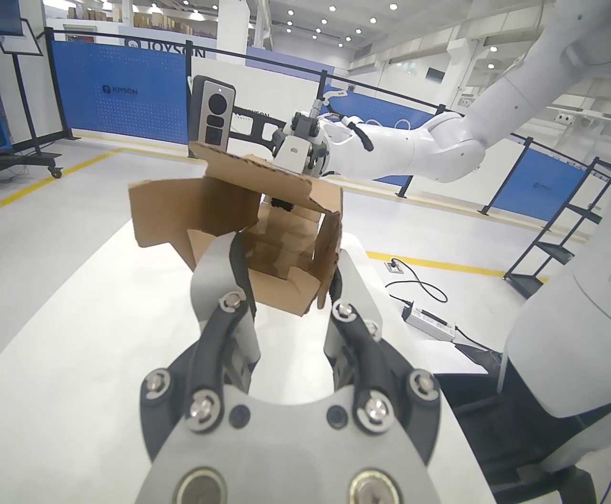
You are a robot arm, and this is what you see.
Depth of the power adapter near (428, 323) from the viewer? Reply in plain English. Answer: In camera coordinates, the power adapter near (428, 323) has a depth of 1224 millimetres.
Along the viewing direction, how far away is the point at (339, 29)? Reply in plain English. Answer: In this image, the depth of the point at (339, 29) is roughly 4872 millimetres.
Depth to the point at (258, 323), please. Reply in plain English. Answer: Seen from the camera, the point at (258, 323) lies at a depth of 365 millimetres.
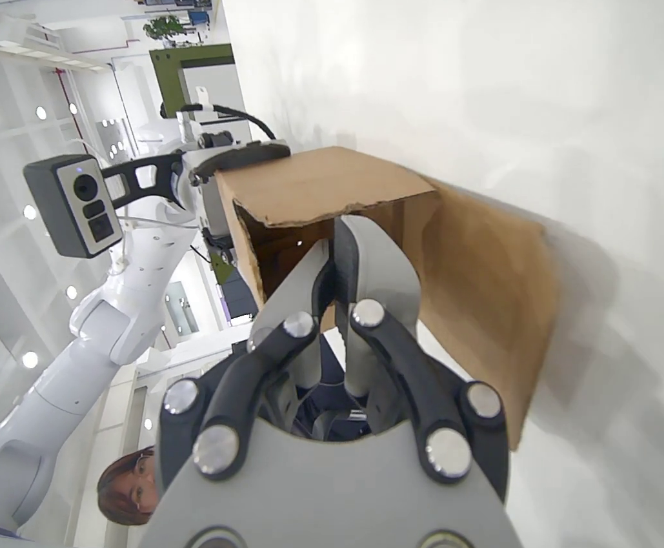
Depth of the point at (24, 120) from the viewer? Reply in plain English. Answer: In camera coordinates, the point at (24, 120) has a depth of 4515 millimetres.
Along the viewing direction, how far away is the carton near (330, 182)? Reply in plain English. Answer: In this image, the depth of the carton near (330, 182) is roughly 132 millimetres.
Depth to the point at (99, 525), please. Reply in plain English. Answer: Seen from the camera, the point at (99, 525) lies at a depth of 3930 millimetres.
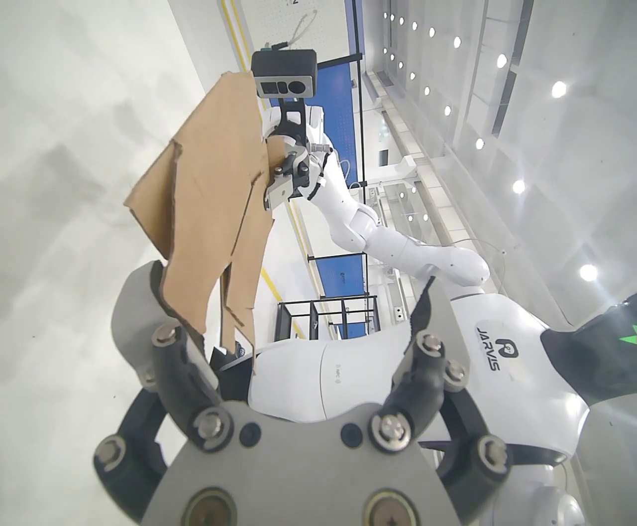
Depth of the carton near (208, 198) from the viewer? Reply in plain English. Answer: In camera coordinates, the carton near (208, 198) has a depth of 128 millimetres.
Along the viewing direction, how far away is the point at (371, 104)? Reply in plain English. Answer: In this image, the depth of the point at (371, 104) is roughly 5822 millimetres.
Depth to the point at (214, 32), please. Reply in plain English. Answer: Seen from the camera, the point at (214, 32) lies at a depth of 1814 millimetres.
